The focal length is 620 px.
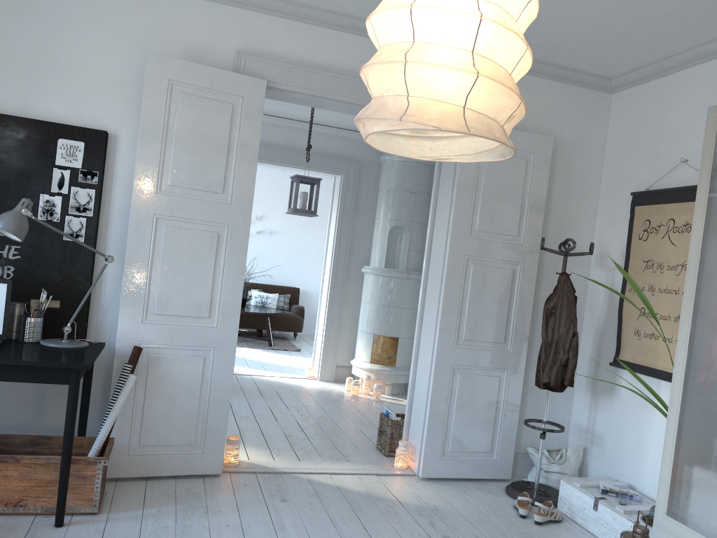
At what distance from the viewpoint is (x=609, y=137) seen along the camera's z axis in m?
4.35

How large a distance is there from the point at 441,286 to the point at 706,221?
9.31 feet

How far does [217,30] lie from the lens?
359 centimetres

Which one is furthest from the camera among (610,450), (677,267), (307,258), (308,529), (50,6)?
(307,258)

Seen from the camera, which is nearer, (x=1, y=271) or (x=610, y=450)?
(x=1, y=271)

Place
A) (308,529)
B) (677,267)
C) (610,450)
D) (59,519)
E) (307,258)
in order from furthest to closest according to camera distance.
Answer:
(307,258)
(610,450)
(677,267)
(308,529)
(59,519)

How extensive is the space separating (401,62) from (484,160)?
0.32 metres

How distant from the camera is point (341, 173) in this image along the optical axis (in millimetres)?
6912

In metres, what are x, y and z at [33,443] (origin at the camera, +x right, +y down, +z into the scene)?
(-1.66, 0.83, 3.16)

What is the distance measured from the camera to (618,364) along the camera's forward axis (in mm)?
3979

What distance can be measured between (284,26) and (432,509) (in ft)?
9.72

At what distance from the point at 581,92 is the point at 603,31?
2.67 feet

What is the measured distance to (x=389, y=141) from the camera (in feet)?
4.50

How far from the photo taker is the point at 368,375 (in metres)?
6.56

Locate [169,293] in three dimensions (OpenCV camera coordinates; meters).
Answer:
(-1.05, 0.07, 3.47)

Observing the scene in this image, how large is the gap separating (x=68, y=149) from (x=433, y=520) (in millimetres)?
2833

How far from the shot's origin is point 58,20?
11.0 feet

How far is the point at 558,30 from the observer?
3576 millimetres

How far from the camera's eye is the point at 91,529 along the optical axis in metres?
2.83

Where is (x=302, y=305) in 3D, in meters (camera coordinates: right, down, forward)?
(-0.94, 0.42, 10.38)

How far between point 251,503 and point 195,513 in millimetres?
325

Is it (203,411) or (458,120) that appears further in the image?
(203,411)
